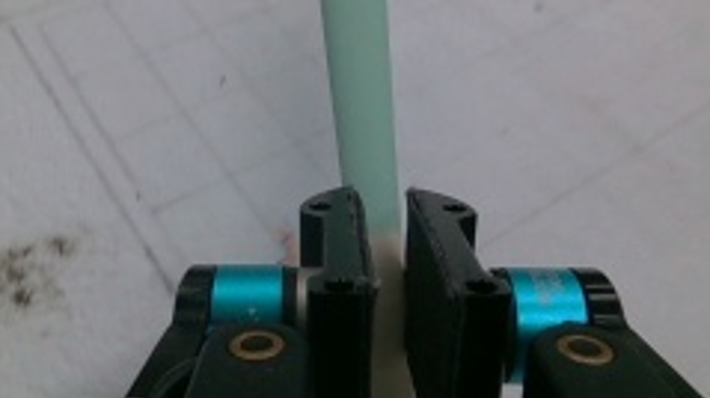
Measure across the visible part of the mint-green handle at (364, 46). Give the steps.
Physical size ~ 1.2 cm
Endpoints: (328, 50), (387, 44)
Apparent size = sqrt((387 - 328)**2 + (50 - 44)**2) = 59 px
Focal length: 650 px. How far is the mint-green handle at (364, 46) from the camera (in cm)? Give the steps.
Distance from the camera = focal length * physical size / apparent size = 650 * 1.2 / 59 = 13.2 cm
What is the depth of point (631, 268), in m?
0.153
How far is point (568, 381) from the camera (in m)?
0.065
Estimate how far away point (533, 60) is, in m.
0.190
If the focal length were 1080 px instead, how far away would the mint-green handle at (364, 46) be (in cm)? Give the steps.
Distance from the camera = focal length * physical size / apparent size = 1080 * 1.2 / 59 = 22.0 cm
